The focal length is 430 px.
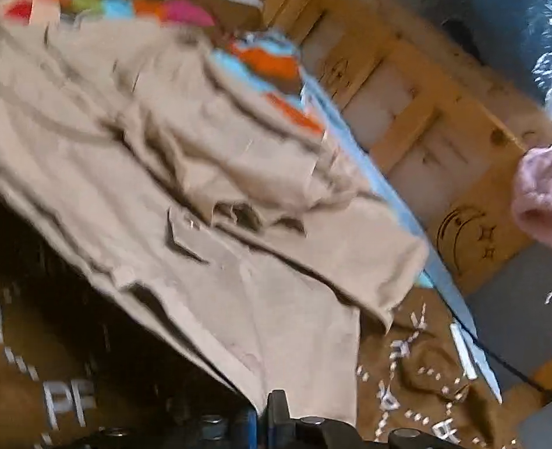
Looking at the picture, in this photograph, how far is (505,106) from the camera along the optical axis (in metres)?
0.581

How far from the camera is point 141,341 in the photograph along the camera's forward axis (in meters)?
0.228

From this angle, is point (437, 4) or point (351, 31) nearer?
point (437, 4)

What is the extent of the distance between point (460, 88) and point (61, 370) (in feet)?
2.123

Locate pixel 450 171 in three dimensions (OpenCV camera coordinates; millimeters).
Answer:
(273, -90, 641)

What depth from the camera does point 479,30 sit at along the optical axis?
566mm

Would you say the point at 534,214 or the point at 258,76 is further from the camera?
the point at 258,76

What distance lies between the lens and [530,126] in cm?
54.4

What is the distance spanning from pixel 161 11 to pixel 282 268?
0.583 metres

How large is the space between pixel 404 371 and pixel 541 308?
248 mm

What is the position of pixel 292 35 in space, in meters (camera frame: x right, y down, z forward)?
(0.042, -0.463, 0.989)

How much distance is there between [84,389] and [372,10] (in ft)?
2.884

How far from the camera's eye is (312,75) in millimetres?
902

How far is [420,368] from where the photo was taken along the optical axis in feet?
1.223

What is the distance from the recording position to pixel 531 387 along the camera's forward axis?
0.451 m

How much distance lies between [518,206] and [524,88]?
0.646 feet

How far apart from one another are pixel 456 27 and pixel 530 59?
141 millimetres

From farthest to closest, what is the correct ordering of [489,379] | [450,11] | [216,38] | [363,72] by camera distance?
[363,72], [216,38], [450,11], [489,379]

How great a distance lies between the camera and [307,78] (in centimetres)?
86.8

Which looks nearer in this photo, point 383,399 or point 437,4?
point 383,399

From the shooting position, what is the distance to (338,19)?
88.5cm

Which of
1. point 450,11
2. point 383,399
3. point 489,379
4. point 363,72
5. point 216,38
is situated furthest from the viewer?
point 363,72

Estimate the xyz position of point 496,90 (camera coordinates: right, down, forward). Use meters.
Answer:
(0.340, -0.220, 0.593)
